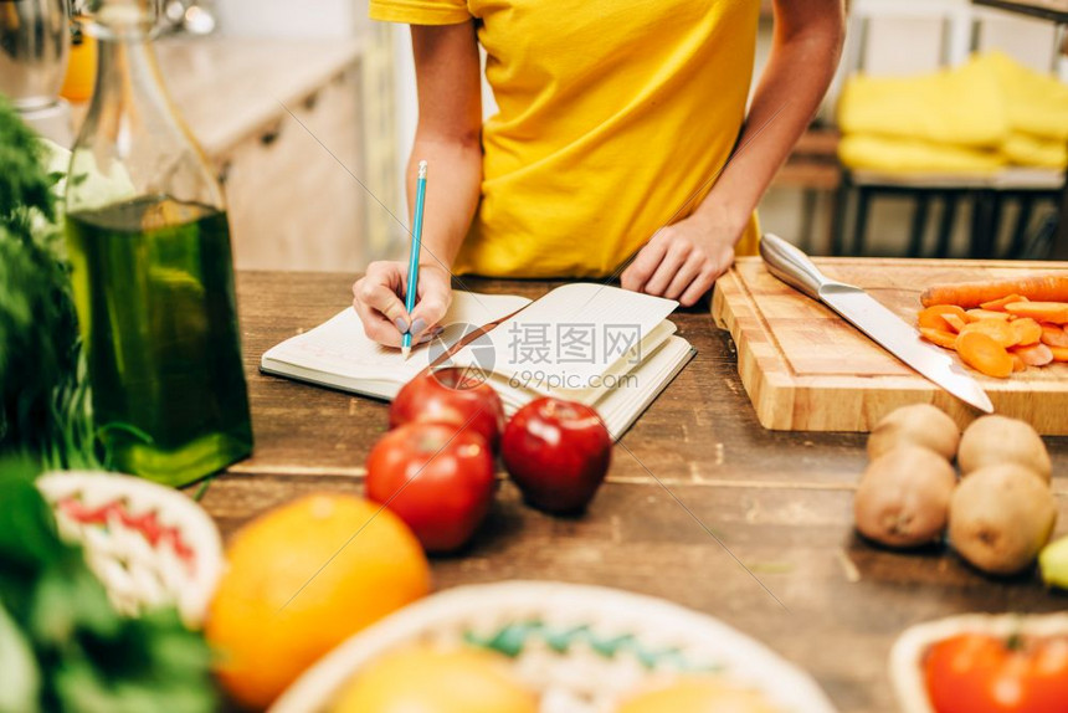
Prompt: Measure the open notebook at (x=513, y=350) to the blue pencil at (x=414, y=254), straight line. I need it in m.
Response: Somewhere around 0.106 m.

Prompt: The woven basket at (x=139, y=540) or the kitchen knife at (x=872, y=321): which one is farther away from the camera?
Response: The kitchen knife is more distant.

